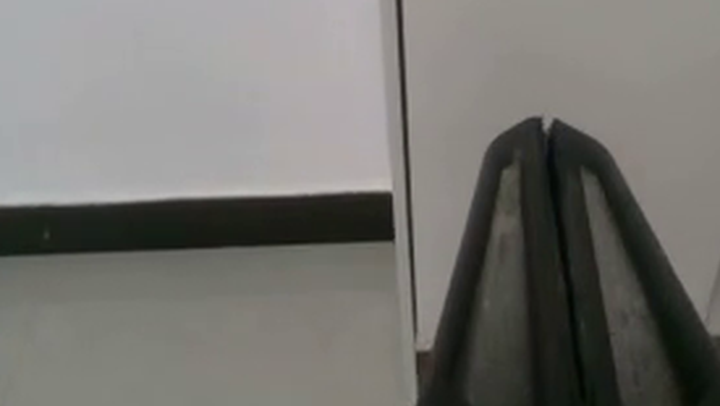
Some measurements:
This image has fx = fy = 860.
Prompt: What depth would a depth sensor at the camera report for the surface at (318, 132), in mm?
Response: 952 millimetres or so.

Prompt: Estimate, in the real 3D scene, the distance from the surface at (56, 30) to the surface at (108, 95). Give it in mm.
Response: roughly 84 millimetres

Prompt: Give the depth of the surface at (163, 161) relative to the camera. Give it in mm.
Response: Its depth is about 981 millimetres.

Prompt: Distance of the surface at (56, 30) from camera < 500 millimetres?
Response: No

